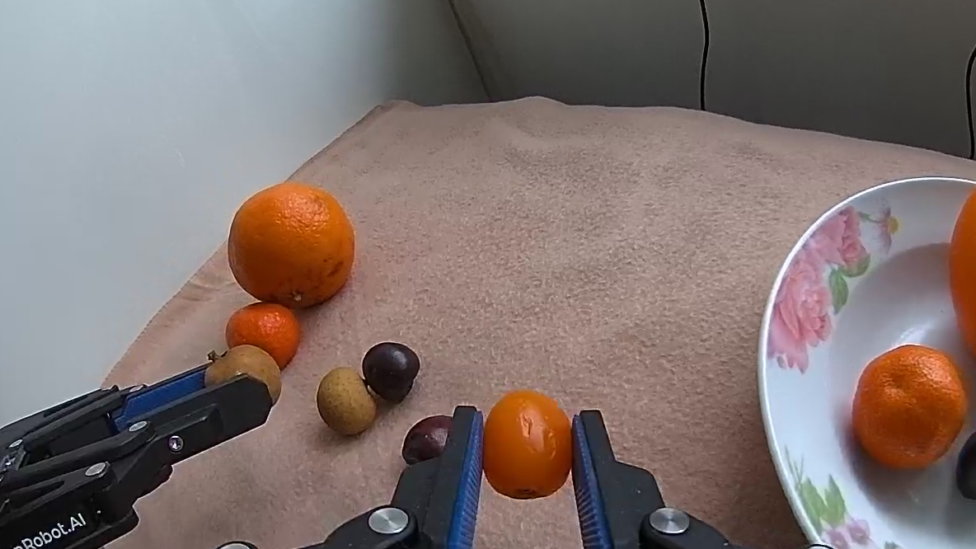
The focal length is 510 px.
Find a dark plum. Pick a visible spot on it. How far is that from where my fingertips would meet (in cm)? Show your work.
Where the fingertips would meet: at (525, 436), depth ≈ 12.9 cm
Dark plum: at (391, 371), depth ≈ 20.3 cm
Forward = object depth - fingertip depth = 20.3 - 12.9 = 7.4 cm
Right of the fingertips ≈ -5.4 cm
Down from the fingertips ≈ -0.6 cm
Total distance = √(forward² + right² + down²) = √(7.4² + (-5.4)² + (-0.6)²) = 9.2 cm
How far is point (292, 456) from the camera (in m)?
0.203
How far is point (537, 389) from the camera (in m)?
0.192
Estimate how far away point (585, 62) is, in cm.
44.8
